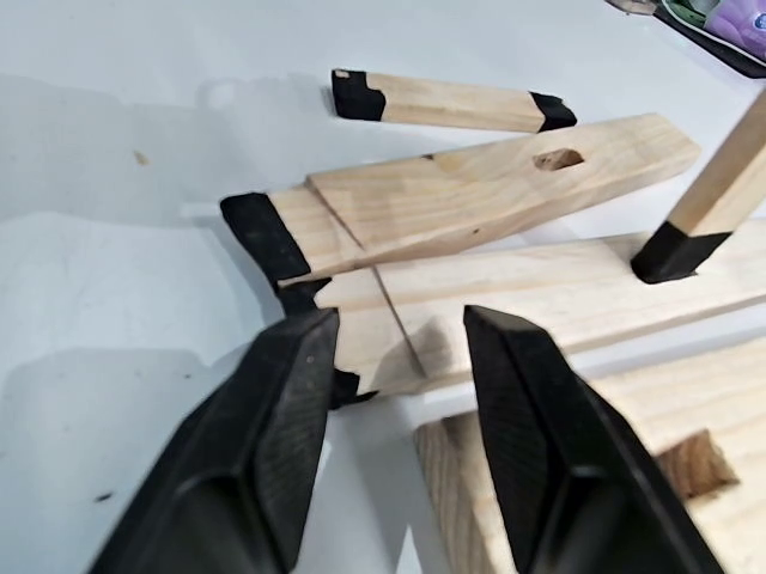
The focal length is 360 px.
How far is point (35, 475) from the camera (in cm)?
8.7
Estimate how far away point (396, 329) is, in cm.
11.6
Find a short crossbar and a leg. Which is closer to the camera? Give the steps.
Short crossbar: pixel (448, 102), depth ~ 20.8 cm
Leg: pixel (706, 197), depth ~ 12.3 cm
Depths: 12.3 < 20.8
Closer: leg
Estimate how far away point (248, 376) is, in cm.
6.5
